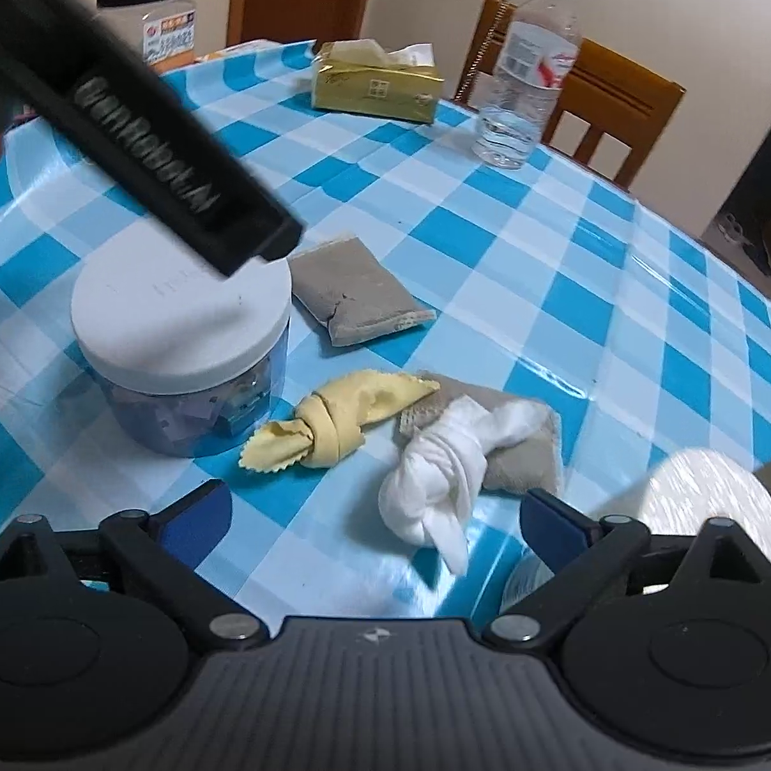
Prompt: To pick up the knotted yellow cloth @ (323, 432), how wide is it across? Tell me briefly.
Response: About 0.033 metres.

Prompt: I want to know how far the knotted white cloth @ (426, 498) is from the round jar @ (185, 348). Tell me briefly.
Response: It's about 0.111 metres.

